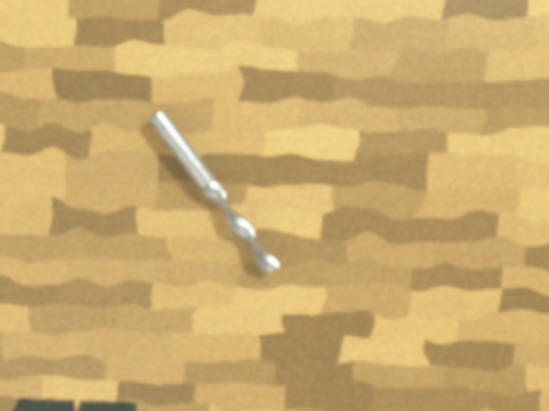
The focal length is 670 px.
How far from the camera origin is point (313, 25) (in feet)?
1.068

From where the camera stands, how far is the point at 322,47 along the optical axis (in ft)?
1.075

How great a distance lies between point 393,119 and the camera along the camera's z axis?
33.8 cm

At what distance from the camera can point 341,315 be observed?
0.348 meters

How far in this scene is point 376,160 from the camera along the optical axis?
33.9 cm
